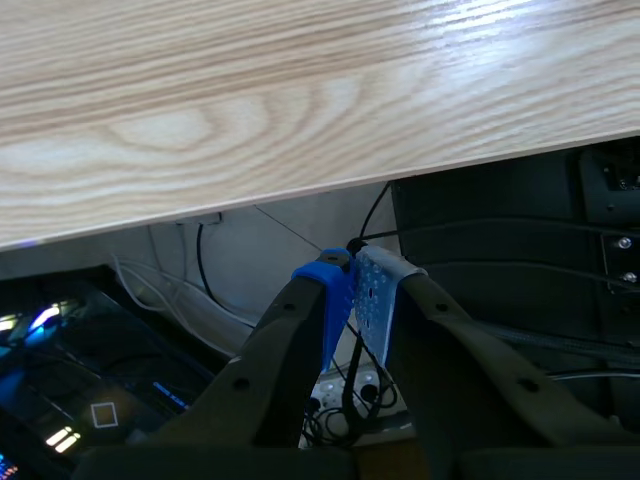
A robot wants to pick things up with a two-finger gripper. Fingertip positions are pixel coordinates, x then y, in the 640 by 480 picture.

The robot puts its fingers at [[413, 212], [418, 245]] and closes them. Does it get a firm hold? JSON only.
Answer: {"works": true}

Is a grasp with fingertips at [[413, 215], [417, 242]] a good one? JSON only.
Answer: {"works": true}

